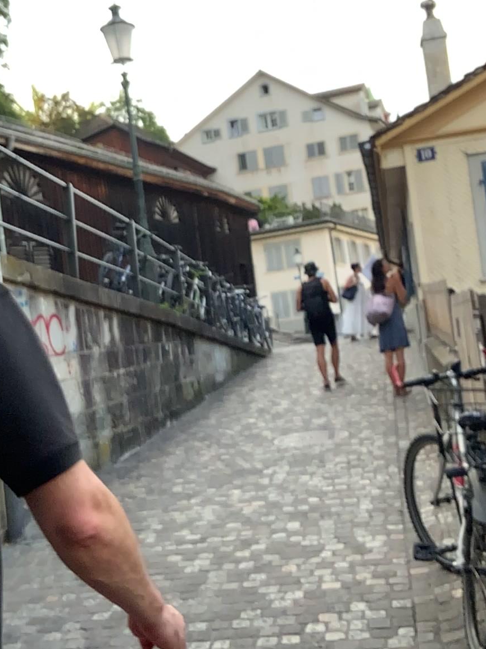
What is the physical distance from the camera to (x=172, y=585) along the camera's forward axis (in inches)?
185

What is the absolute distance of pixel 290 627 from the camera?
3.99 meters

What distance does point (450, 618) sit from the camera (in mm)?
3812

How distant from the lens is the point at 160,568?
16.3 ft

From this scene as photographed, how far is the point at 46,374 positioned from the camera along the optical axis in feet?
3.76

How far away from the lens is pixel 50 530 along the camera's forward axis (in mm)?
1186

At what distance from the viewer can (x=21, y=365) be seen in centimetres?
112

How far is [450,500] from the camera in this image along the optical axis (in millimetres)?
4374
